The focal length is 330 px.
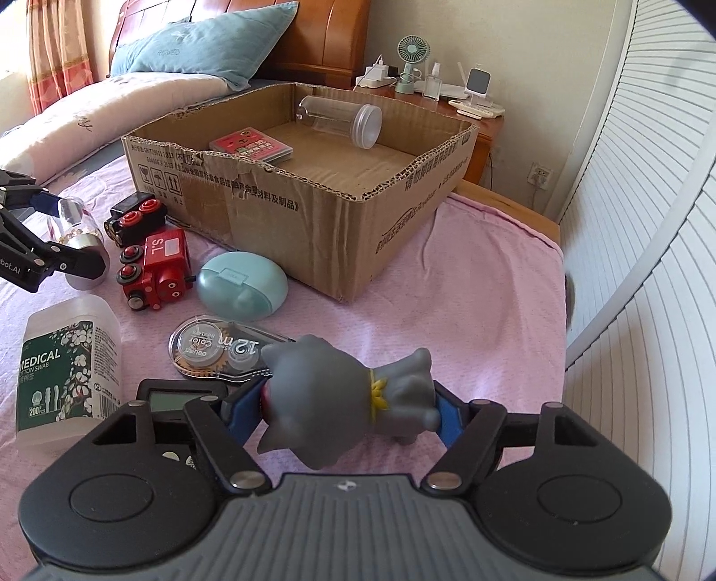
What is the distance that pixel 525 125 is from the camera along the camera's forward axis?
93.3cm

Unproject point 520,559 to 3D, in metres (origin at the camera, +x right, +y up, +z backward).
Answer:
(0.026, -0.038, -0.034)

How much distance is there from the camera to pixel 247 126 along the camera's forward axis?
35.1cm

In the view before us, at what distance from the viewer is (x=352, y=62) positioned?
0.885m

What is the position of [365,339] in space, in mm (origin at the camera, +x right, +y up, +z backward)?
(11, -19, -194)

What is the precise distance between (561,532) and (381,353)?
15.3 centimetres

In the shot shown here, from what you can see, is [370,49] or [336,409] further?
[370,49]

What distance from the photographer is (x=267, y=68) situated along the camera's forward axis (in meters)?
0.992

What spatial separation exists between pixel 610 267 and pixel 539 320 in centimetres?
52.0

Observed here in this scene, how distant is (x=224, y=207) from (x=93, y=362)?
13.0cm

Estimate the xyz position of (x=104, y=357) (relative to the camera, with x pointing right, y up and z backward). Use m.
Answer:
(-0.122, -0.026, -0.134)

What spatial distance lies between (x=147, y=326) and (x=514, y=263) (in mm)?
282

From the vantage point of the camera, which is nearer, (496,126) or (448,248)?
(448,248)

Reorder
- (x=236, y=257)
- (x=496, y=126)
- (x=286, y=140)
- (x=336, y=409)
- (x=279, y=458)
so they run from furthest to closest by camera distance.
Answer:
(x=496, y=126) → (x=286, y=140) → (x=236, y=257) → (x=279, y=458) → (x=336, y=409)

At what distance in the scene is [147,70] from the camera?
861 millimetres

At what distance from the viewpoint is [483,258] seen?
0.257 m

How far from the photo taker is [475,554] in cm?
3.7

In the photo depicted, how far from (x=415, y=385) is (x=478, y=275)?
0.506 feet

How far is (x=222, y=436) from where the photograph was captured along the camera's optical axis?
0.233ft

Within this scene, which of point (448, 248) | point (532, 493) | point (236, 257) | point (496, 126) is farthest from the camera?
point (496, 126)

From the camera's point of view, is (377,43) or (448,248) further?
(377,43)

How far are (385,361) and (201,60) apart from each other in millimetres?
1152

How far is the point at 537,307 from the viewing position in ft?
0.735
